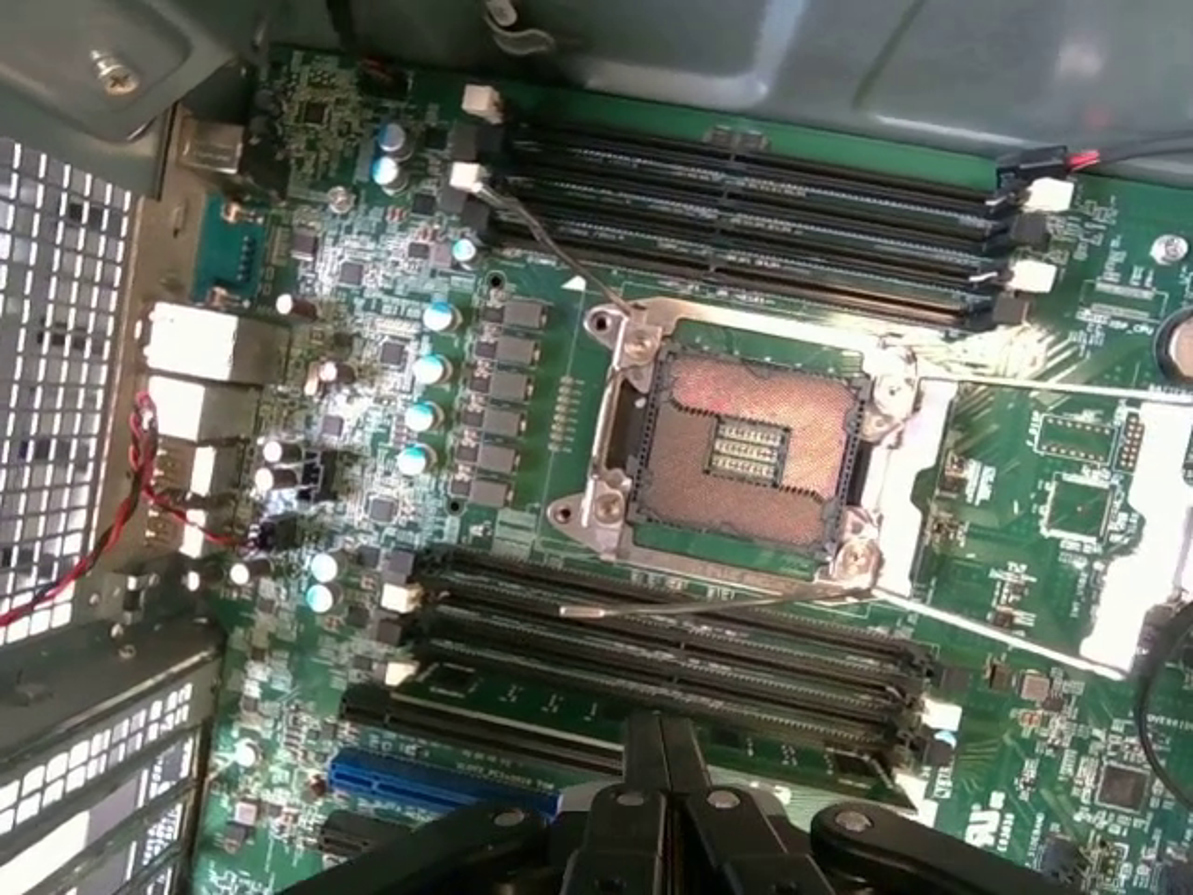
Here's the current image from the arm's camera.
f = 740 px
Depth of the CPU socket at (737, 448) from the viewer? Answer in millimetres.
208
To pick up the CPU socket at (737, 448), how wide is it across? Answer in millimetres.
59
